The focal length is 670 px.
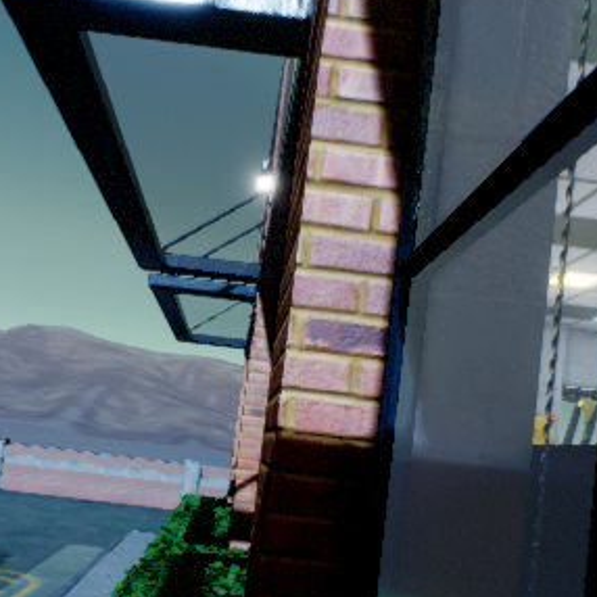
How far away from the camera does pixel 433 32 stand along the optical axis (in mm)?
2007

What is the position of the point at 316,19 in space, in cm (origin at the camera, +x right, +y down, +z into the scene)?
(5, -93, 249)

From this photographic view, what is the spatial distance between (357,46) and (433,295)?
730 mm

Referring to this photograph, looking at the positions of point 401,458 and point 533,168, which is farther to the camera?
point 401,458

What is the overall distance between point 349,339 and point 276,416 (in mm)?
295

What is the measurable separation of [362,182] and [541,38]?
661 mm

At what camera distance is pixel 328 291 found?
6.15ft

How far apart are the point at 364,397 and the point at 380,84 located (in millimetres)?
878

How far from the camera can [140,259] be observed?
6.58 meters

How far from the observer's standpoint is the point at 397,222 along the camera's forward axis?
6.35 ft

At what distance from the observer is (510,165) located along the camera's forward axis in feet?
3.84

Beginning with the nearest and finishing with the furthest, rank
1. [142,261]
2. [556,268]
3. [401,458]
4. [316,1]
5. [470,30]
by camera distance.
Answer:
[401,458], [470,30], [316,1], [142,261], [556,268]

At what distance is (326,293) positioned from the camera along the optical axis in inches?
73.7

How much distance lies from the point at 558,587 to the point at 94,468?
19.7 m

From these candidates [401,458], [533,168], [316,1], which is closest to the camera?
[533,168]

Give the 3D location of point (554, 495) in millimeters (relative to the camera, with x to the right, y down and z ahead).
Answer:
(639, 506, 1679)

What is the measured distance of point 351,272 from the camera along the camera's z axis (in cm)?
189

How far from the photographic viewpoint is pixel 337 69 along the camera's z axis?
79.2 inches

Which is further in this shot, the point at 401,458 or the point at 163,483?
the point at 163,483

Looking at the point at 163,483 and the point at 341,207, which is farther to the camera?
the point at 163,483

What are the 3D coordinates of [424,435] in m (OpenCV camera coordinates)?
(0.34, 0.38, 1.82)

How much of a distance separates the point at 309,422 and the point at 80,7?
6.64 ft

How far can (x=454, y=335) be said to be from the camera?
6.19ft
